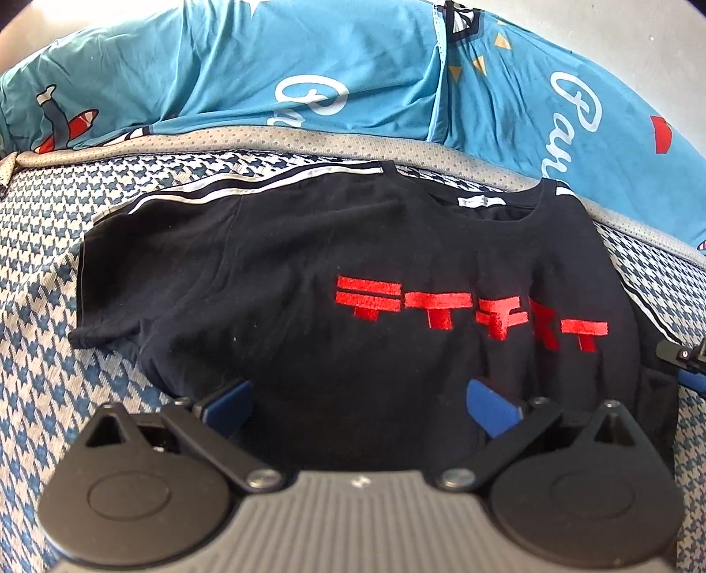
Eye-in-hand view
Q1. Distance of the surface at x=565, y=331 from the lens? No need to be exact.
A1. It's roughly 0.21 meters from the lens.

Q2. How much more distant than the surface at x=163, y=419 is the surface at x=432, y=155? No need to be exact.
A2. Just about 0.21 meters.

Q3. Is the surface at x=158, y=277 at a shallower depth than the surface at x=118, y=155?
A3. Yes.

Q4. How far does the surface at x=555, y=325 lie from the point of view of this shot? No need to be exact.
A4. 0.21 meters from the camera.

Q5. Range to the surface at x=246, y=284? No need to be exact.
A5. It's about 0.19 meters away.

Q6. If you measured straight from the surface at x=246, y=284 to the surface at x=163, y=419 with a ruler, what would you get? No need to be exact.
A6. I'd say 0.12 meters.

